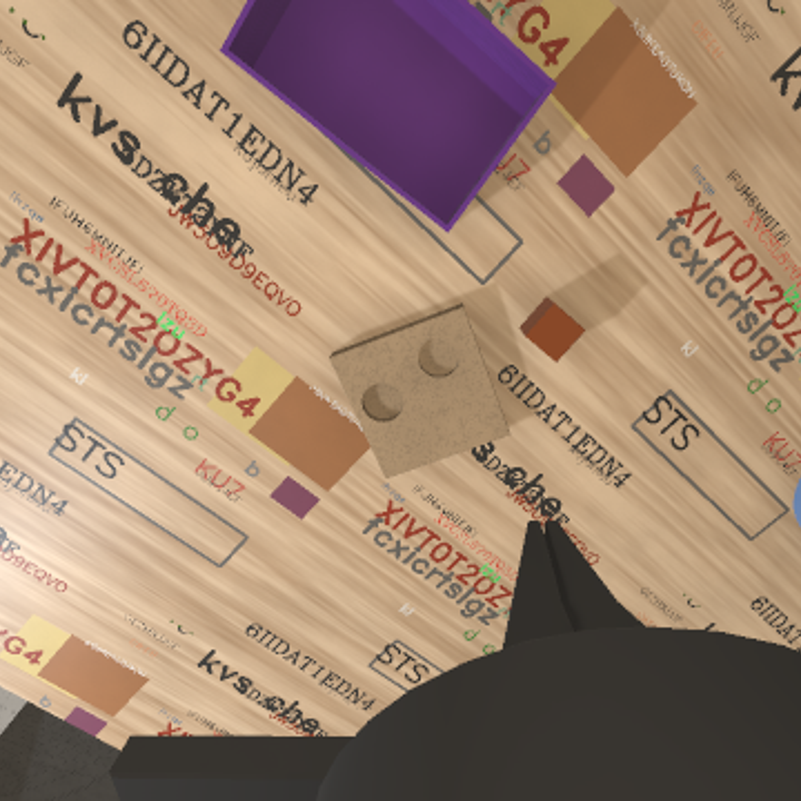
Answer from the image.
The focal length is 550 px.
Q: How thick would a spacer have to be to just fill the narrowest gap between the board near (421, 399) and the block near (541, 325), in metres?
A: About 0.03 meters.
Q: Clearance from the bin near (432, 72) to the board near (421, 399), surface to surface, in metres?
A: About 0.04 meters.
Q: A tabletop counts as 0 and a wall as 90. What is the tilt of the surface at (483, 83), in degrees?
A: About 0°.
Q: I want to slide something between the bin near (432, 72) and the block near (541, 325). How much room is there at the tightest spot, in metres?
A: About 0.07 meters.
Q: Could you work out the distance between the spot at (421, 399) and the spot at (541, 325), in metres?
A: About 0.09 meters.
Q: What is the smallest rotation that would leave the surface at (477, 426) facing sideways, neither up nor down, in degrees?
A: About 90°.
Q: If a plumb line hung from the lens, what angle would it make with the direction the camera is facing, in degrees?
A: About 20°.
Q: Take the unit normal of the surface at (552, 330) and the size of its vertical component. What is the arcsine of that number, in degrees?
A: About 89°.
